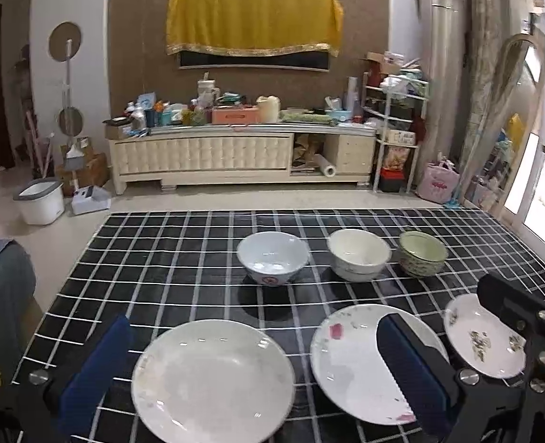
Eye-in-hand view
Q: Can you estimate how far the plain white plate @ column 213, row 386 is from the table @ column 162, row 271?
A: Just about 248 millimeters.
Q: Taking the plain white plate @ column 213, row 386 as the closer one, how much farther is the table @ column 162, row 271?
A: Around 185 millimeters deeper.
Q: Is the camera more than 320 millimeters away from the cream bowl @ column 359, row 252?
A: Yes
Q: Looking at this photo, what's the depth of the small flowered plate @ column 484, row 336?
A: Somewhere near 357 millimeters.
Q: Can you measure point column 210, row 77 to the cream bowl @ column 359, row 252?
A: Approximately 1736 millimeters.
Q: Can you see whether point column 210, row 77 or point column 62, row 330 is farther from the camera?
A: Point column 210, row 77 is further.
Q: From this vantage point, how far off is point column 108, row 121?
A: Roughly 1506 millimeters.
